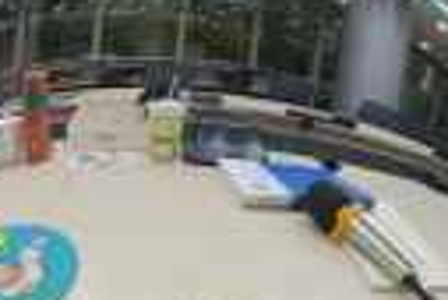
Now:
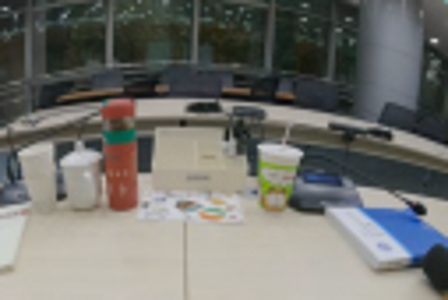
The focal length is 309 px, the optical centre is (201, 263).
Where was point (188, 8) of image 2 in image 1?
[179, 6]
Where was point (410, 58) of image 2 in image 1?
[394, 59]
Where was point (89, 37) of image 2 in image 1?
[84, 30]
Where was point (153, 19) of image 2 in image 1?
[147, 16]
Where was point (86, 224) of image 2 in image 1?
[2, 173]
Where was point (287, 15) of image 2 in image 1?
[275, 15]
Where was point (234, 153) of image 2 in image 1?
[143, 117]
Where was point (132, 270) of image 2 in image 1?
[14, 199]
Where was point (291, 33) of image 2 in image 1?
[279, 34]
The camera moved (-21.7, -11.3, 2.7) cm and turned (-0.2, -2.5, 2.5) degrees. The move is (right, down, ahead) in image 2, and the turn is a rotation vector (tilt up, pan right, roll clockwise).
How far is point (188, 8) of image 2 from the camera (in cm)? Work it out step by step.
Same point in image 1: (179, 6)
Lens distortion: too large to triangulate
Depth ≈ 362.8 cm
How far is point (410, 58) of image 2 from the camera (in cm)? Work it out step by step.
Same point in image 1: (394, 59)
Lens distortion: too large to triangulate
Depth ≈ 253.6 cm
